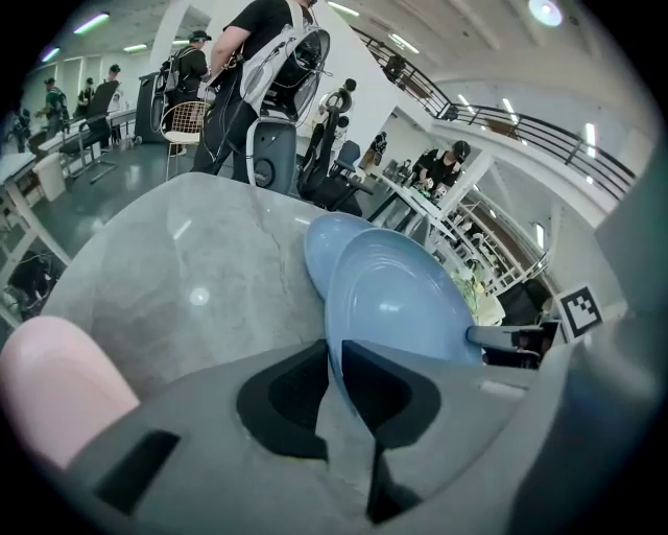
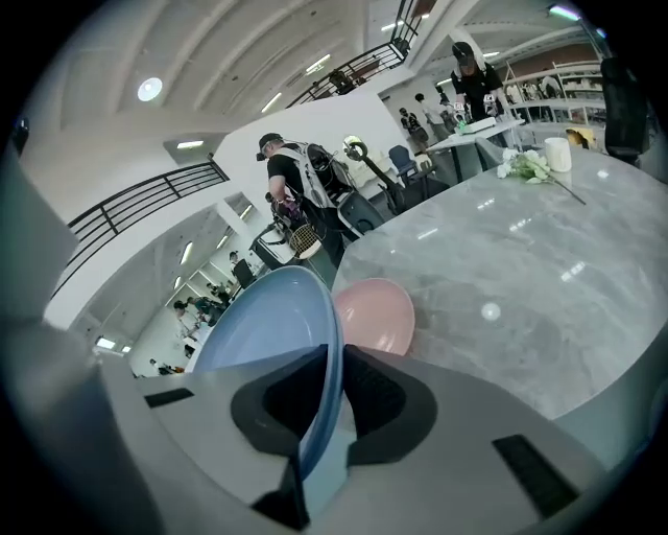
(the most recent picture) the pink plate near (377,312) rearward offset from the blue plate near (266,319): 15.0 cm
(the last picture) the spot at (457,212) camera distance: 38.9 cm
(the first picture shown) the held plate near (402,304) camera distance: 18.1 cm
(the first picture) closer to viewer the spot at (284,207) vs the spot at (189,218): The spot at (189,218)
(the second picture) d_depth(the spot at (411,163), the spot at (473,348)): 247.3 cm
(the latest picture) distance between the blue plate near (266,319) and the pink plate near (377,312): 23.4 cm
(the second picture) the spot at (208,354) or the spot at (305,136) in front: The spot at (208,354)
